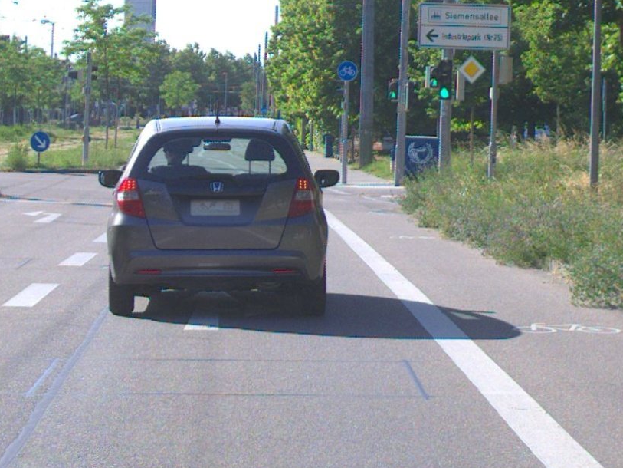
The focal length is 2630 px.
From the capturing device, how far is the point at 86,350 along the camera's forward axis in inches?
670

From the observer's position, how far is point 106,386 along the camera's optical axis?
1476 centimetres

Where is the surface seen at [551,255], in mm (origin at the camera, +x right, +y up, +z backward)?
(2524, -218, -27664)

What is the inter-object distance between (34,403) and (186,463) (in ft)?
7.90

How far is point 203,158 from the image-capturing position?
2083 centimetres

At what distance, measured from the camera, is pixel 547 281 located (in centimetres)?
2537

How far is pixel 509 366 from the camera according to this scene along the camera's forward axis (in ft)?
53.1

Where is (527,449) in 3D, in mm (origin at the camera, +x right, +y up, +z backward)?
(996, -984, -12156)

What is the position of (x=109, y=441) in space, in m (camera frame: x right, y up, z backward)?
(-0.95, -0.96, -12.31)

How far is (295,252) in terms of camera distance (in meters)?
19.0

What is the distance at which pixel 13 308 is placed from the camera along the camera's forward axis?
67.3 ft

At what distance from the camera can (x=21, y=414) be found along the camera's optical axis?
1333 cm

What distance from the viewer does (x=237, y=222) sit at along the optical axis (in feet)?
62.3

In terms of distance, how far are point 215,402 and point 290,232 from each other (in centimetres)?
522
